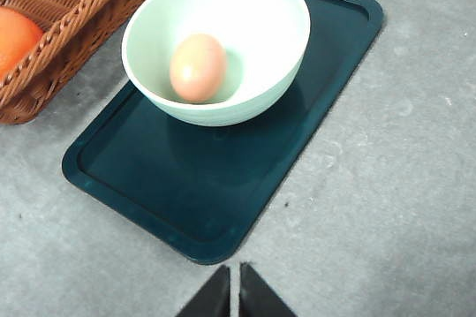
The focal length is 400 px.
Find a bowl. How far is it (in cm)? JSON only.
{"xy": [254, 12], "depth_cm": 31.7}
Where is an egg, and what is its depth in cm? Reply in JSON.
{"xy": [197, 67], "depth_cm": 29.0}
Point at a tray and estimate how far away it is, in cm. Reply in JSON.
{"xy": [195, 184], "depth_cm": 29.5}
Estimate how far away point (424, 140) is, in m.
0.29
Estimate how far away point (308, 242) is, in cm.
26.8
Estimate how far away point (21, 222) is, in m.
0.31
